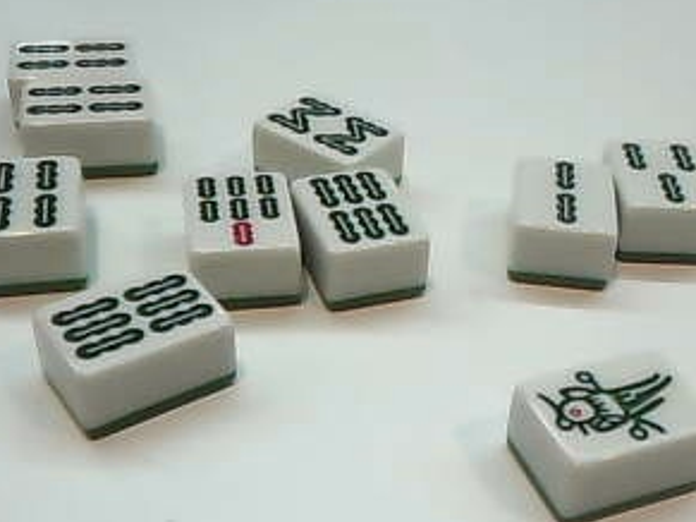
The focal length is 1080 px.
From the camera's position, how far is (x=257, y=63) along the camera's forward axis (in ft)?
1.51

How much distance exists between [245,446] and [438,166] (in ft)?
0.52

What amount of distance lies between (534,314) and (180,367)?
11.0 centimetres

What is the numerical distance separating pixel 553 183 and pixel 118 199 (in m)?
0.15

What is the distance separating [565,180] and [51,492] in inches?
7.29

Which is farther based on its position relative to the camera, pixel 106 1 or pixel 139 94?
pixel 106 1

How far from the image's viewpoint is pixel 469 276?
344mm

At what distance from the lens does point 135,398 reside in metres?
0.28

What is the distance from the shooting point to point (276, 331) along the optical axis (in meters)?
0.32

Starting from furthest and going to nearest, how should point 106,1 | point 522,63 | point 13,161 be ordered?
point 106,1, point 522,63, point 13,161

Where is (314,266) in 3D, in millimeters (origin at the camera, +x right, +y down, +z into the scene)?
(-10, 2, 332)

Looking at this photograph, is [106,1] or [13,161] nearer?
[13,161]

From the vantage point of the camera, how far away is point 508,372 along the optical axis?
0.31 m

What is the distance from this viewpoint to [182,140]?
0.41m

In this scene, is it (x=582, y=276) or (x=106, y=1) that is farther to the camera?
(x=106, y=1)

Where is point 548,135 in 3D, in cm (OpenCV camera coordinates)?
(7.8, -4.9, 42.1)

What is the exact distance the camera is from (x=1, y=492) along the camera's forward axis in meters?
0.27

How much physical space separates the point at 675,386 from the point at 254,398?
4.39 inches

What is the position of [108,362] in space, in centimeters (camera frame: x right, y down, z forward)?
(-5.9, 2.5, 27.4)

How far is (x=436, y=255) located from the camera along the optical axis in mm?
353

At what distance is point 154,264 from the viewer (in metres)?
0.35

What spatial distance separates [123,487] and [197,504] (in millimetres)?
19

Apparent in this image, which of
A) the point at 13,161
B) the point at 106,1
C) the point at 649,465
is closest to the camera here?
the point at 649,465
